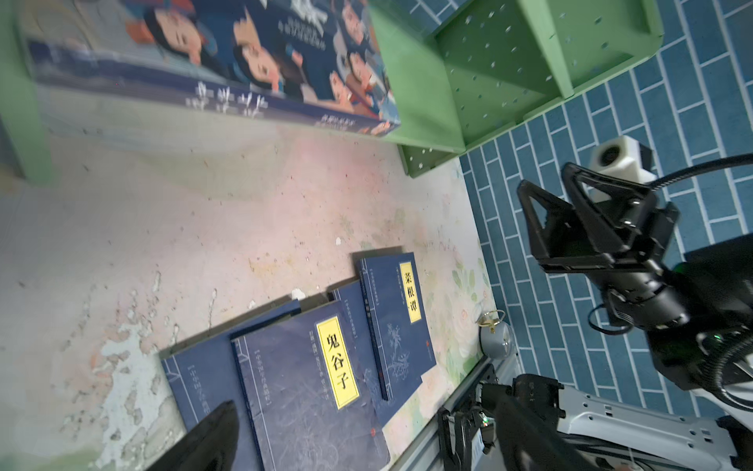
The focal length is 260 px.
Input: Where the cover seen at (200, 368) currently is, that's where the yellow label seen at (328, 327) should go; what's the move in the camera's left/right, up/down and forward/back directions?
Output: left 9.7cm; down 1.1cm; back 8.4cm
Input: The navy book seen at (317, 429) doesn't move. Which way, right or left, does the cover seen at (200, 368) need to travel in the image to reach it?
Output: right
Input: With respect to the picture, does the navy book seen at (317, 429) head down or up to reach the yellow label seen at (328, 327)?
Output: up
